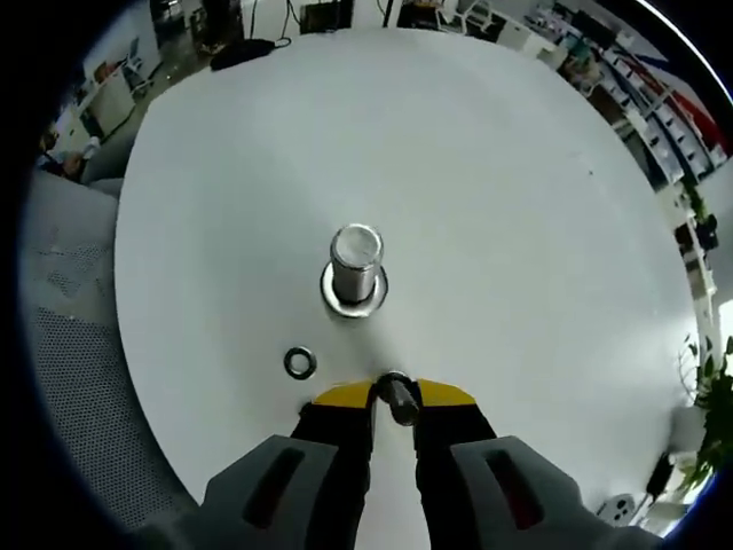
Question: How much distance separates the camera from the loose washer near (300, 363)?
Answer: approximately 12.8 cm

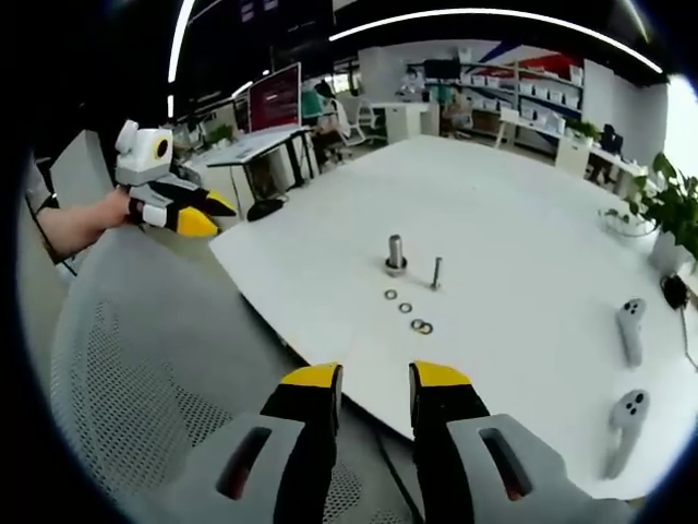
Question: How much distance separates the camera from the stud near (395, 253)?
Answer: approximately 34.6 cm

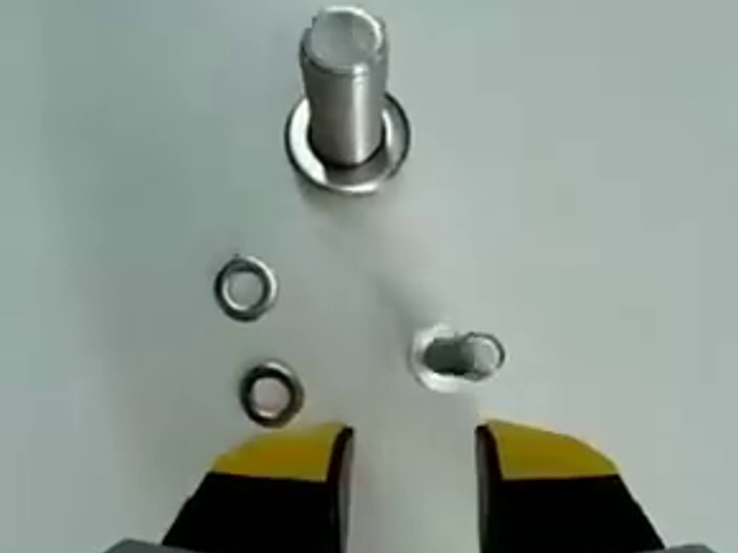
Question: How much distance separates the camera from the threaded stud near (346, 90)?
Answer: approximately 11.2 cm

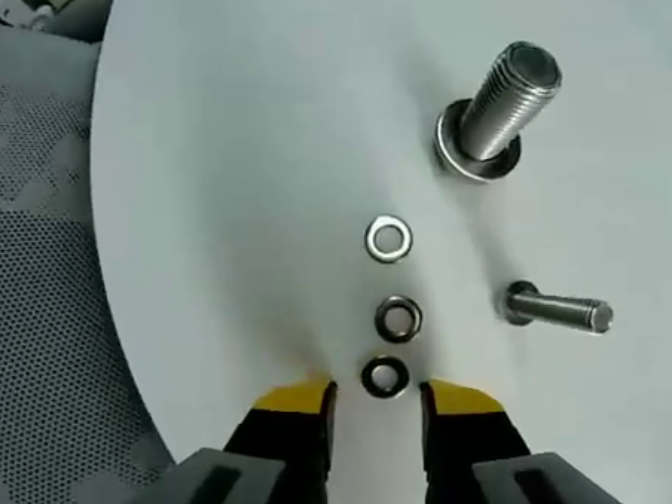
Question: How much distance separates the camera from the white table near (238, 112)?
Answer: approximately 14.0 cm

